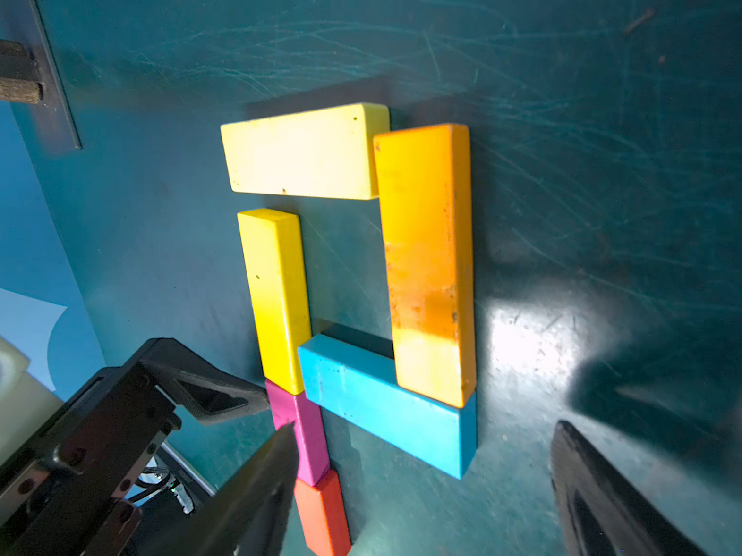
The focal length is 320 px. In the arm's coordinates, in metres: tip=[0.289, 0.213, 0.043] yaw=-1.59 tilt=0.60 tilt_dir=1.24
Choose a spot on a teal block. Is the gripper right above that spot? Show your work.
Teal block: at (349, 376)
Going straight down, the gripper lands at: (455, 404)
Offset right in the picture ≈ -0.053 m
Offset up in the picture ≈ -0.008 m (measured in the arm's xy plane; from this camera angle, the point appears above the landing spot)
Picture right, in the arm's axes = (cos(yaw), sin(yaw)) = (cos(-1.59), sin(-1.59)) = (-0.019, -1.000)
Picture up, in the arm's axes = (-sin(yaw), cos(yaw)) = (1.000, -0.019)
Move = offset right · picture right + offset up · picture up = -0.053 · (-0.019, -1.000) + (-0.008) · (1.000, -0.019) = (-0.007, 0.053) m
Goal = tip + move = (0.289, 0.213) + (-0.007, 0.053) = (0.282, 0.266) m
Length of the move = √((-0.007)² + 0.053²) = 0.053 m
Lined up (within 0.02 m)? 0.053 ≥ 0.02, so no
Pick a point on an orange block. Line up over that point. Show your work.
Orange block: at (320, 506)
Going straight down, the gripper lands at: (455, 404)
Offset right in the picture ≈ -0.087 m
Offset up in the picture ≈ -0.107 m
Picture right, in the arm's axes = (cos(yaw), sin(yaw)) = (cos(-1.59), sin(-1.59)) = (-0.019, -1.000)
Picture up, in the arm's axes = (-sin(yaw), cos(yaw)) = (1.000, -0.019)
Move = offset right · picture right + offset up · picture up = -0.087 · (-0.019, -1.000) + (-0.107) · (1.000, -0.019) = (-0.105, 0.089) m
Goal = tip + move = (0.289, 0.213) + (-0.105, 0.089) = (0.184, 0.302) m
Length of the move = √((-0.105)² + 0.089²) = 0.138 m
Lined up already (within 0.02 m)? 0.138 ≥ 0.02, so no
